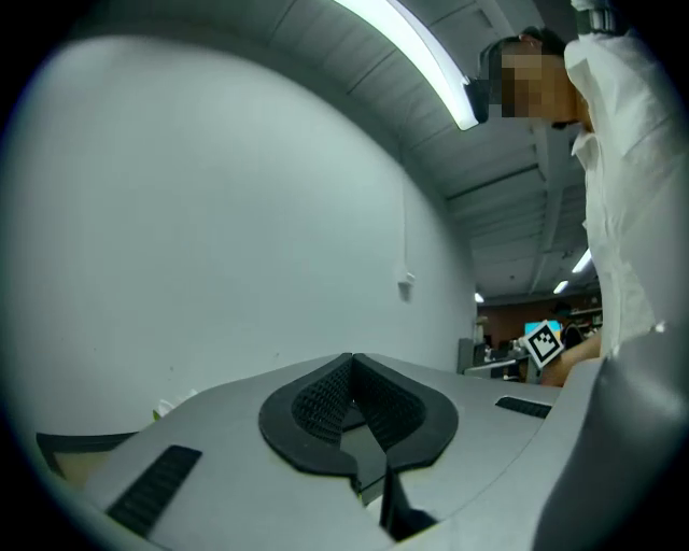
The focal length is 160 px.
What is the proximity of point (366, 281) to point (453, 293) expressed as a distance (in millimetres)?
1061

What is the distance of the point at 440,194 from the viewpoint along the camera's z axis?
4.927 ft

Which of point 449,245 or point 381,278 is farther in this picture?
point 449,245

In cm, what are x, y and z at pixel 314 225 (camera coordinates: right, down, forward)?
(-10.5, -15.7, 50.4)

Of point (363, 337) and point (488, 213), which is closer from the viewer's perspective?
point (363, 337)

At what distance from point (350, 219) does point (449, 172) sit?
146.9 centimetres

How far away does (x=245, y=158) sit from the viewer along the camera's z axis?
380 mm

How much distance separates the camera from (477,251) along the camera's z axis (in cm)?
210.9

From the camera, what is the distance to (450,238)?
4.635 ft

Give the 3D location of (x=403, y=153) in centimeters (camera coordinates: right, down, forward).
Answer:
(44.2, -96.5, 108.5)

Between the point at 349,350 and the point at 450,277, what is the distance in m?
1.152

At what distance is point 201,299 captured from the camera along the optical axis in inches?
11.32

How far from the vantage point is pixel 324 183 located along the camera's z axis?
0.553 meters

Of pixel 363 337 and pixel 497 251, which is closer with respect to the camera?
pixel 363 337

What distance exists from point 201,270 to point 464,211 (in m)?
2.133

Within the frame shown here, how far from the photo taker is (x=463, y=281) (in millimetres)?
1507

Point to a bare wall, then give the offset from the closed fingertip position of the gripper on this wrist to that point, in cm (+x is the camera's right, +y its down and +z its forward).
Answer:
(214, 214), offset (-33.5, -20.0, 21.3)

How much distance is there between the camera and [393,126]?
1.029 metres
